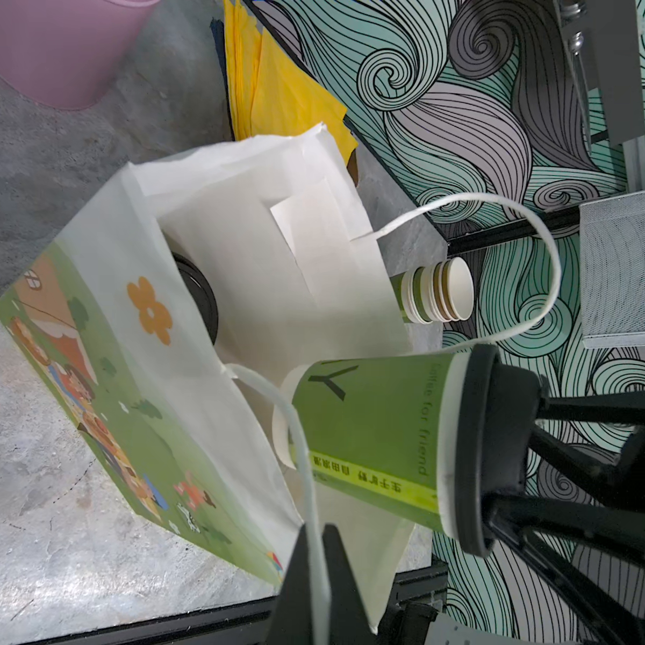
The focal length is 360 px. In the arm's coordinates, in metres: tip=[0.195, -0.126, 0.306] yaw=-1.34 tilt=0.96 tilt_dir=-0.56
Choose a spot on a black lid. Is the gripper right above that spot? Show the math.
Black lid: at (502, 388)
Spot straight below the gripper: (51, 439)
Error right in the picture ≈ 0.089 m
Error up in the picture ≈ 0.036 m
Picture right, in the arm's axes = (cos(yaw), sin(yaw)) = (cos(-1.34), sin(-1.34)) = (0.229, -0.973)
Picture up, in the arm's axes = (-sin(yaw), cos(yaw)) = (0.973, 0.229)
Move = error right × picture right + error up × picture up = 0.089 × (0.229, -0.973) + 0.036 × (0.973, 0.229) = (0.055, -0.078) m
Goal = tip + move = (0.195, -0.126) + (0.055, -0.078) = (0.250, -0.204) m
Length of the move = √(0.055² + (-0.078)²) = 0.095 m
Lined up (within 0.02 m)? 0.095 ≥ 0.02, so no
